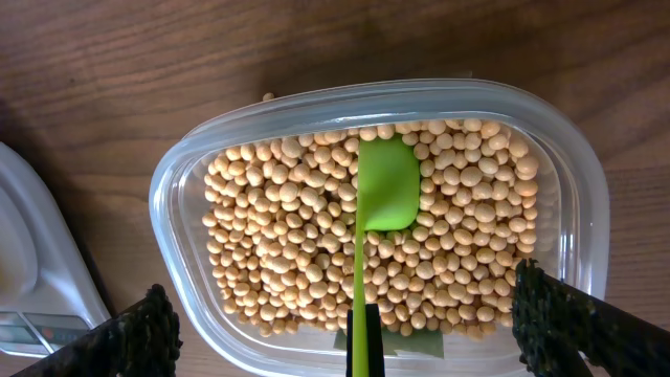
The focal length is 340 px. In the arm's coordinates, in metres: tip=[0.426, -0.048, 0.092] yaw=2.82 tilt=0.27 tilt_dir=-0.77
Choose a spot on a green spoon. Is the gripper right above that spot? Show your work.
Green spoon: at (389, 190)
Where the gripper would land: (362, 234)
Error right in the picture ≈ 0.011 m
Error up in the picture ≈ 0.022 m
Picture right, in the arm's axes = (cos(yaw), sin(yaw)) = (cos(2.82), sin(2.82)) = (-0.949, 0.316)
Picture up, in the arm's axes = (-sin(yaw), cos(yaw)) = (-0.316, -0.949)
Move = error right × picture right + error up × picture up = 0.011 × (-0.949, 0.316) + 0.022 × (-0.316, -0.949) = (-0.017, -0.017) m
Goal = tip + move = (0.426, -0.048) + (-0.017, -0.017) = (0.409, -0.065) m
Length of the move = √((-0.017)² + (-0.017)²) = 0.024 m
Lined up (within 0.02 m)? 0.024 ≥ 0.02, so no
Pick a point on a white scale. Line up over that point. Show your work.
White scale: at (52, 307)
Where the gripper would land: (362, 234)
Error right in the picture ≈ -0.253 m
Error up in the picture ≈ -0.113 m
Picture right, in the arm's axes = (cos(yaw), sin(yaw)) = (cos(2.82), sin(2.82)) = (-0.949, 0.316)
Picture up, in the arm's axes = (-sin(yaw), cos(yaw)) = (-0.316, -0.949)
Move = error right × picture right + error up × picture up = -0.253 × (-0.949, 0.316) + (-0.113) × (-0.316, -0.949) = (0.276, 0.027) m
Goal = tip + move = (0.426, -0.048) + (0.276, 0.027) = (0.702, -0.021) m
Length of the move = √(0.276² + 0.027²) = 0.277 m
Lined up already (within 0.02 m)? 0.277 ≥ 0.02, so no
